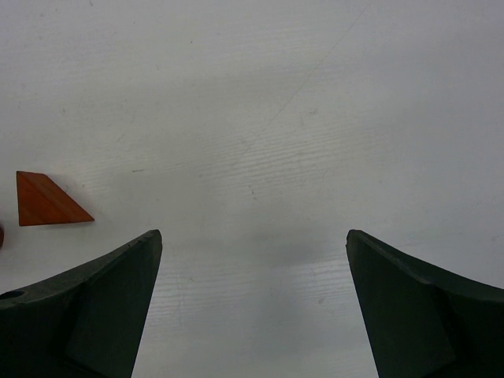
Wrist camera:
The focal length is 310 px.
L/R offset to the reddish triangular wedge seen at (44, 204) from the tips?
Left 15.7 cm
How far forward until the jaws are level with the reddish triangular wedge seen at (44, 204)?
About 5.7 cm
